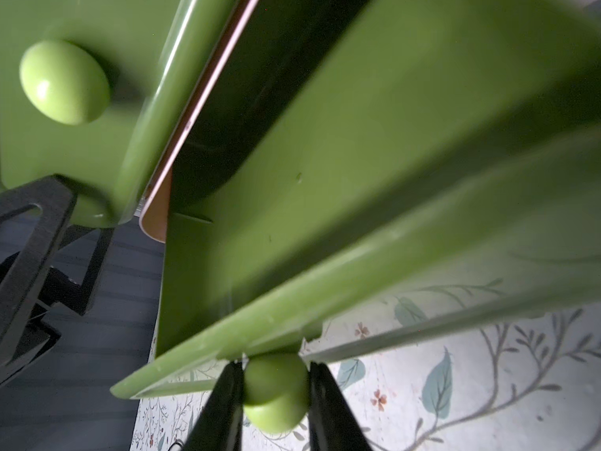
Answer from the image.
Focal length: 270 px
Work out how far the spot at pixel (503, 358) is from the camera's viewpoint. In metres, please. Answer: 0.136 metres
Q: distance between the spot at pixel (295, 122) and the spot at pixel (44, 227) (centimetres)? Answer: 11.7 centimetres
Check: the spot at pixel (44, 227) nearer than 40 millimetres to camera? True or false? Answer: False
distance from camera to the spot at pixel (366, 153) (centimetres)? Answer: 8.9 centimetres
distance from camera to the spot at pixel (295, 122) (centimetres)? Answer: 11.8 centimetres
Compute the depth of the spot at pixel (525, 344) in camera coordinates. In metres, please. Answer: 0.132 metres
